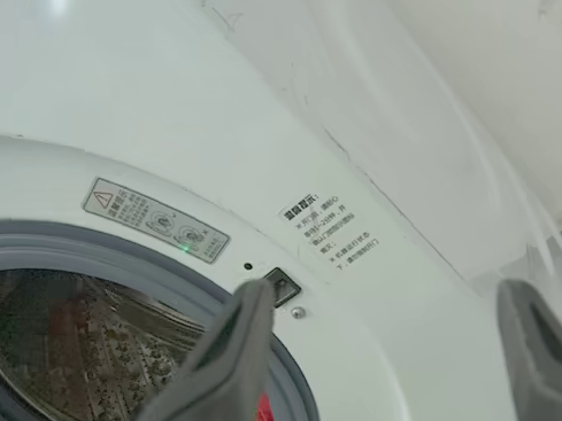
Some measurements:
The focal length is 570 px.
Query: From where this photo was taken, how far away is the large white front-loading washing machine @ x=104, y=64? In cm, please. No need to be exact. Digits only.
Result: 29
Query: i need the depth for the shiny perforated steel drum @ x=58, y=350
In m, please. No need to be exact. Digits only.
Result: 0.79
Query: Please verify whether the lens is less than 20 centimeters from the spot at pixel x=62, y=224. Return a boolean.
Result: False
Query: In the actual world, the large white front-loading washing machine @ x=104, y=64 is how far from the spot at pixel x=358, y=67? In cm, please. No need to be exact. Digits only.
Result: 19
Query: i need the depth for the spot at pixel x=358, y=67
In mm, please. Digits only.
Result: 411
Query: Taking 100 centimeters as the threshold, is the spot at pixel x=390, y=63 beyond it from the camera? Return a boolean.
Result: False
